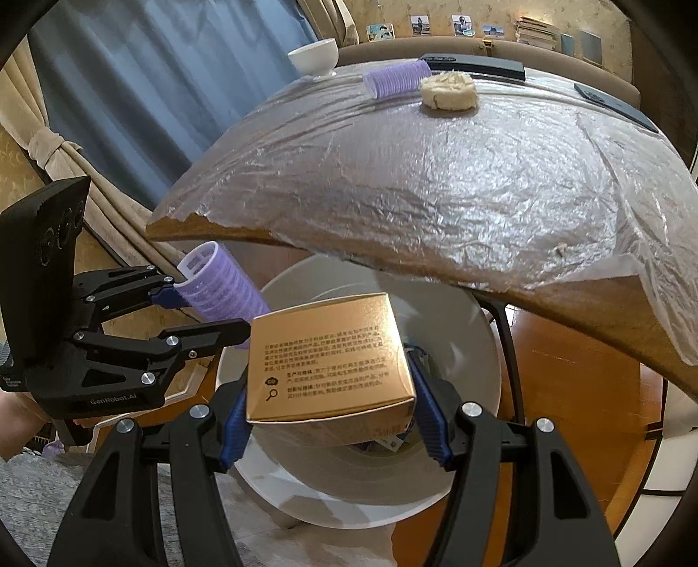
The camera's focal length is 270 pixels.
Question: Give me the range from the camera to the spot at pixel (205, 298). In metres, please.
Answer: 0.140 metres

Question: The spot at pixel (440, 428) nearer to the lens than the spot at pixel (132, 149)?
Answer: Yes

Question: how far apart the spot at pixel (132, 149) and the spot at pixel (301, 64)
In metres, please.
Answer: 0.678 metres

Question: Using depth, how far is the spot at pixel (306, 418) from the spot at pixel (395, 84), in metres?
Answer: 0.303 metres

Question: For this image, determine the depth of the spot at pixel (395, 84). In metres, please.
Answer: 0.215 metres

